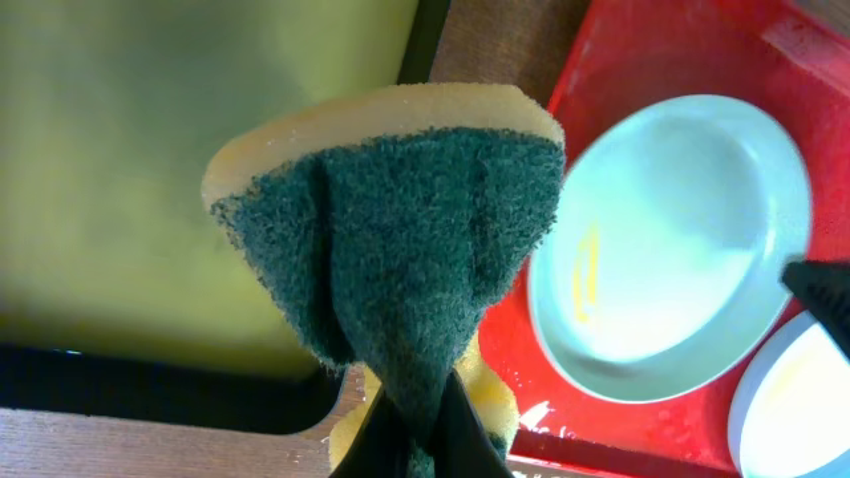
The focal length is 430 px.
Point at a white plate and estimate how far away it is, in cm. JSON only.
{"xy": [659, 294], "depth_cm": 27.8}
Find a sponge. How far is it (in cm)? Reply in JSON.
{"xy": [403, 221], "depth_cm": 6.7}
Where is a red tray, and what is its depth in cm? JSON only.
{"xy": [662, 48], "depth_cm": 23.8}
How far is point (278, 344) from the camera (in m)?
0.229
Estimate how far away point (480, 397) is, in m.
0.107
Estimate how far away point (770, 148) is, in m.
0.261
